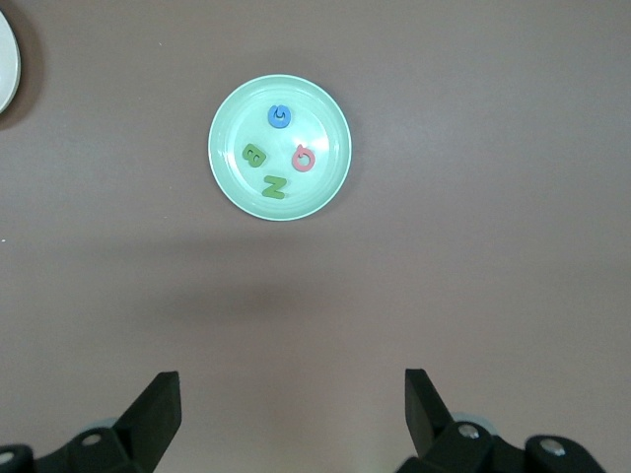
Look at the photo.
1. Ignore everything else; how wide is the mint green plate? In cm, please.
About 19.6cm.
